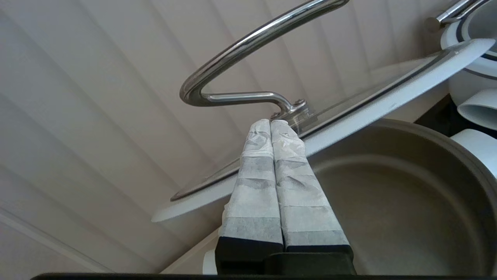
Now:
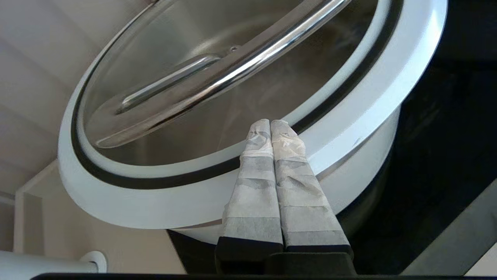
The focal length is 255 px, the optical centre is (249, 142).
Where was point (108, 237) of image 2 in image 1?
out of view
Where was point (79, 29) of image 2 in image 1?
[213, 166]
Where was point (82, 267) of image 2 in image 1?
out of view
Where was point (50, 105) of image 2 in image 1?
[182, 217]
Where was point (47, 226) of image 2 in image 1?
out of view
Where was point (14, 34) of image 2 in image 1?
[175, 173]
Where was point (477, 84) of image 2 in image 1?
out of view
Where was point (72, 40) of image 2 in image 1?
[208, 173]
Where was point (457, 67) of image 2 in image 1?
out of view
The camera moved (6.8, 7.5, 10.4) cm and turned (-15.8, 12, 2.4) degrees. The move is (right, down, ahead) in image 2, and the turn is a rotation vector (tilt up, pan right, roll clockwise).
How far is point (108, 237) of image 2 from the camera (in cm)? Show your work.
Match in image 1: out of view, so can't triangulate
Depth by eye ≈ 31.0 cm
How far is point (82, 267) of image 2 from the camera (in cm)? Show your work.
Match in image 1: out of view, so can't triangulate
Depth by eye ≈ 28.5 cm
